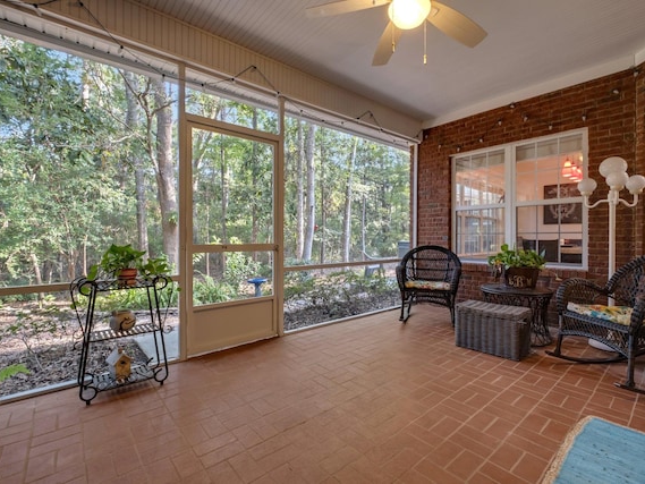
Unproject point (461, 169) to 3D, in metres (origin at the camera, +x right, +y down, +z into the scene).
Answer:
(2.17, -1.12, 4.91)

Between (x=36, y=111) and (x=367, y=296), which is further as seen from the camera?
(x=367, y=296)

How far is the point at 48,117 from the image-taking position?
287 centimetres

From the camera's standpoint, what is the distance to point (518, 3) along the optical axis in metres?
2.50

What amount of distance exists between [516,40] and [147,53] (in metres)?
3.33

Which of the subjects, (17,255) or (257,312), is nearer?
(17,255)

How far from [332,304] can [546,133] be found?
3.59m

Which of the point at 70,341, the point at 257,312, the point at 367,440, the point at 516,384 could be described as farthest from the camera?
the point at 257,312

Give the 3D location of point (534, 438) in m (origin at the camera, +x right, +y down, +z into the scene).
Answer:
(1.17, 1.08, 1.73)

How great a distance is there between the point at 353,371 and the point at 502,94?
406 cm

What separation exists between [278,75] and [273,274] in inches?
85.2

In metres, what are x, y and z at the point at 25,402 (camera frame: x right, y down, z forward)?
(-2.02, 1.10, 2.31)

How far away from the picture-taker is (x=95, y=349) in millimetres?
3055

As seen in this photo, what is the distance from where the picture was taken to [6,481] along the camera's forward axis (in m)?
1.56

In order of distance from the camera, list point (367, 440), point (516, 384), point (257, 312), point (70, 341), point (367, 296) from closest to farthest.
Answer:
point (367, 440) → point (516, 384) → point (70, 341) → point (257, 312) → point (367, 296)

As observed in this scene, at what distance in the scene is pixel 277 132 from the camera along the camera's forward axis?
3613 millimetres

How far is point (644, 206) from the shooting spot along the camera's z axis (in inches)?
122

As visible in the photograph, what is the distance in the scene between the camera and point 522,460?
61.6 inches

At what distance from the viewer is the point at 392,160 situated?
6.59m

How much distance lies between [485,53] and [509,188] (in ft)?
6.12

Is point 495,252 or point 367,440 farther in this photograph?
point 495,252

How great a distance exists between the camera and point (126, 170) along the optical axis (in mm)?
3333

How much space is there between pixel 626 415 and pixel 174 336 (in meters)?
3.71
